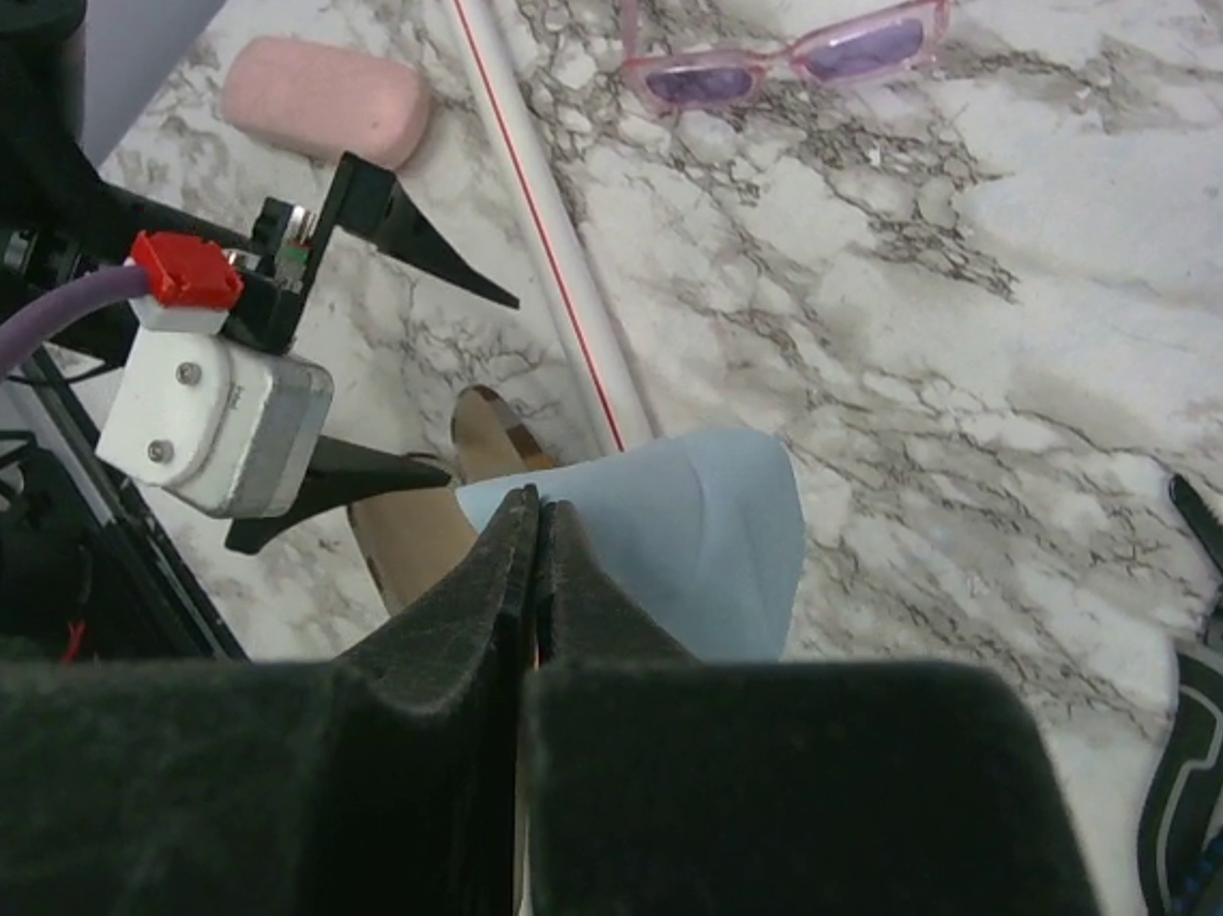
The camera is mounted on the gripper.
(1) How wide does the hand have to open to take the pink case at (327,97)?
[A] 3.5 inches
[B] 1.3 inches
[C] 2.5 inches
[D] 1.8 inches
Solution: C
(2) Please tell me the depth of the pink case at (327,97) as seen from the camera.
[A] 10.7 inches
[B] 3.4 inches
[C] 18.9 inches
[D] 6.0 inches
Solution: C
